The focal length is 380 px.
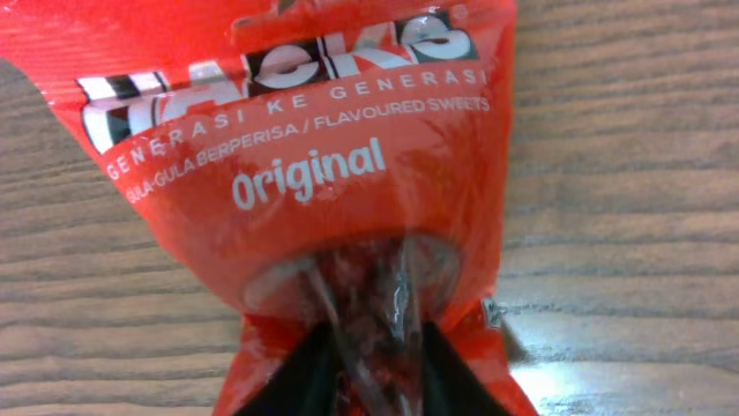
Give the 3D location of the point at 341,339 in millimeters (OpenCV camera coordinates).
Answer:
(-7, 28, 81)

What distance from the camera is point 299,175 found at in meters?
0.078

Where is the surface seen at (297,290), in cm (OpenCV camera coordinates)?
(-1.7, 1.8, 8.4)

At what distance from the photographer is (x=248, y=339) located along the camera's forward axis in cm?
9.4

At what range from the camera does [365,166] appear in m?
0.078

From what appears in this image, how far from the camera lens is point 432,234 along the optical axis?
0.275 feet

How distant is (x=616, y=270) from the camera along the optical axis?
115 millimetres

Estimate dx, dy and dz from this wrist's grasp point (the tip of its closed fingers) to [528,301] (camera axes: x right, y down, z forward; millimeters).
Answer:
(51, -4, 24)

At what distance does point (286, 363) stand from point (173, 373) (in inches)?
3.74

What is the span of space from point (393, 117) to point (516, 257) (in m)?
0.066

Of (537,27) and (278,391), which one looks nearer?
(278,391)

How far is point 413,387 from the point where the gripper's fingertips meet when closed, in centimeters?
1.8

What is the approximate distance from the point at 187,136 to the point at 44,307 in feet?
0.380

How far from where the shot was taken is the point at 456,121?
0.277 ft

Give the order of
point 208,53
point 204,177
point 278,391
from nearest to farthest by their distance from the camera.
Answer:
point 278,391 → point 204,177 → point 208,53

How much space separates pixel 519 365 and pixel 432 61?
9.9cm

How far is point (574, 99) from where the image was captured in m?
0.111

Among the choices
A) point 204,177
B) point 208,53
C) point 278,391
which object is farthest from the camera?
point 208,53

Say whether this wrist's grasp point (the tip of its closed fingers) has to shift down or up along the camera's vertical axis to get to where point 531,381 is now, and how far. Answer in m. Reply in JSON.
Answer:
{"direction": "down", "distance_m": 0.024}

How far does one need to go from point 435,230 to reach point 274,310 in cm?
4.2

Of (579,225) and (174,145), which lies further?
(579,225)

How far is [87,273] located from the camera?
137 mm

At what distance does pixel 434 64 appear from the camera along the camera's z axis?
87 millimetres

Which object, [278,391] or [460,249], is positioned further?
[460,249]

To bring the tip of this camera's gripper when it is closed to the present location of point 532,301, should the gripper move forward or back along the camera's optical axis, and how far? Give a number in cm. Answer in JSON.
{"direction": "forward", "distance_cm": 2.4}

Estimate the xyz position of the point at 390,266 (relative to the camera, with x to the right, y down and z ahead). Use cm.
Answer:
(0.4, 1.2, 8.1)
